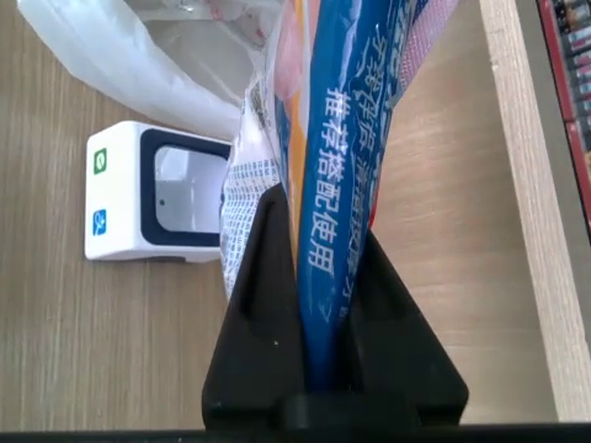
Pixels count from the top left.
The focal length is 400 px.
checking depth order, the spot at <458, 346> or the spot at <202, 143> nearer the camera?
spot at <202, 143>

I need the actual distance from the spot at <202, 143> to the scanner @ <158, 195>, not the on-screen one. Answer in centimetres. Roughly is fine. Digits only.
6

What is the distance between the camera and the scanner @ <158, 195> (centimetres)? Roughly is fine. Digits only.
29

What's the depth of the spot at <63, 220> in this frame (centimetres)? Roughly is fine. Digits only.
28

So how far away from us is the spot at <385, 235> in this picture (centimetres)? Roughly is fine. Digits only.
45

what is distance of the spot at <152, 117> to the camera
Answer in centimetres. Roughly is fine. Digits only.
34

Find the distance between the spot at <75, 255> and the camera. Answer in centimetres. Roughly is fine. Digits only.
28

